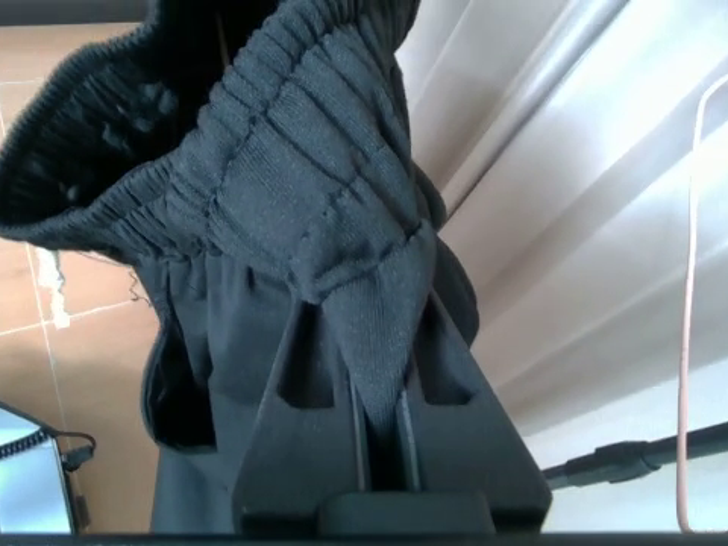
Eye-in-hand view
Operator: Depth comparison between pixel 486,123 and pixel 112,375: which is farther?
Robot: Pixel 112,375.
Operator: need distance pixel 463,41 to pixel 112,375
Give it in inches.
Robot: 40.2 in.
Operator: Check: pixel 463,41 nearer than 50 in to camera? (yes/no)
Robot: Yes.
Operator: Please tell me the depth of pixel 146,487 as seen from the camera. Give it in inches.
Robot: 39.9 in.
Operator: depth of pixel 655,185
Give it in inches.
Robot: 27.2 in.
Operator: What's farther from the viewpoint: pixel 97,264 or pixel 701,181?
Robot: Pixel 97,264.
